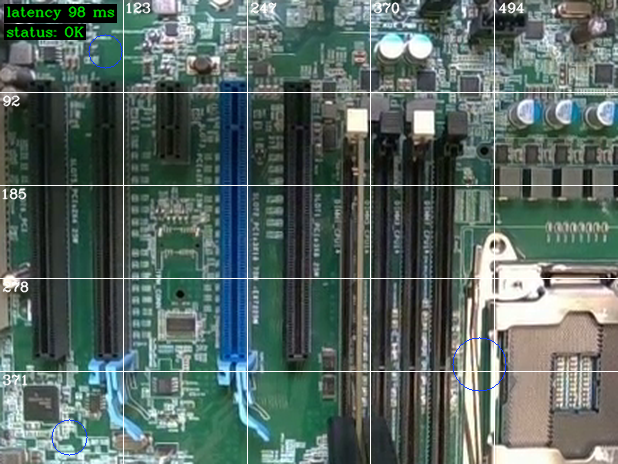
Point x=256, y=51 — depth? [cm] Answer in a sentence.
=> The distance from the camera to point x=256, y=51 is 19.1 centimeters.
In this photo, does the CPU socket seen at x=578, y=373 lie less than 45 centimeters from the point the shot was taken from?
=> Yes.
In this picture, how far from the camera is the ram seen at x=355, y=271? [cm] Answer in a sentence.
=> The camera is separated from the ram seen at x=355, y=271 by 19.4 centimeters.
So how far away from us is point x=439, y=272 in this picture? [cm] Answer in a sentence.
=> The camera's distance to point x=439, y=272 comes out to 19.5 centimeters.
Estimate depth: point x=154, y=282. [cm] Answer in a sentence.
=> The depth of point x=154, y=282 is 19.6 centimeters.
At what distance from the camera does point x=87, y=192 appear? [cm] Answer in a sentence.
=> The camera's distance to point x=87, y=192 comes out to 19.3 centimeters.
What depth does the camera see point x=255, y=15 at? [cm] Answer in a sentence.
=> The camera's distance to point x=255, y=15 comes out to 19.0 centimeters.
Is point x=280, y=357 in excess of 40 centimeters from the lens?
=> No.
